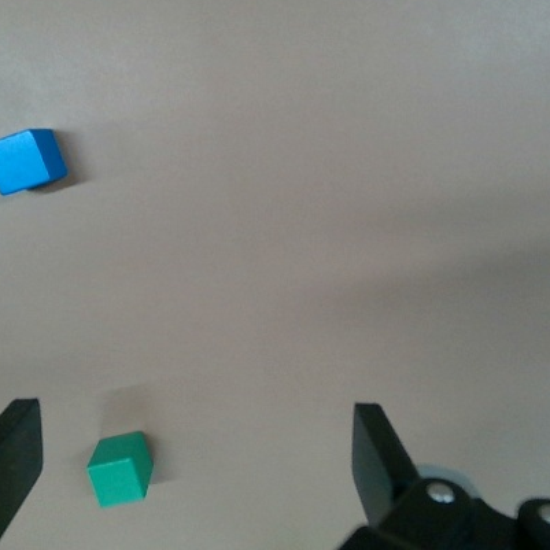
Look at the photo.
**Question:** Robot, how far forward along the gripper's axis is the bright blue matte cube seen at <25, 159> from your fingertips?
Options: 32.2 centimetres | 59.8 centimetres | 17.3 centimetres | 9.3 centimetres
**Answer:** 32.2 centimetres

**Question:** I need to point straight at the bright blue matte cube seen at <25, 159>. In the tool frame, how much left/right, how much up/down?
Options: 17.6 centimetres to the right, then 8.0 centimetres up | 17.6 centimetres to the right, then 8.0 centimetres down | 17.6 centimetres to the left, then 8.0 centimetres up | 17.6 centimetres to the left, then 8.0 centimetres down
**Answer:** 17.6 centimetres to the left, then 8.0 centimetres up

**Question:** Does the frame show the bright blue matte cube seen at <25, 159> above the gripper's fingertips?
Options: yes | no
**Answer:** yes

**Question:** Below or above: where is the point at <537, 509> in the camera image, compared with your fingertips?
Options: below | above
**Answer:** below

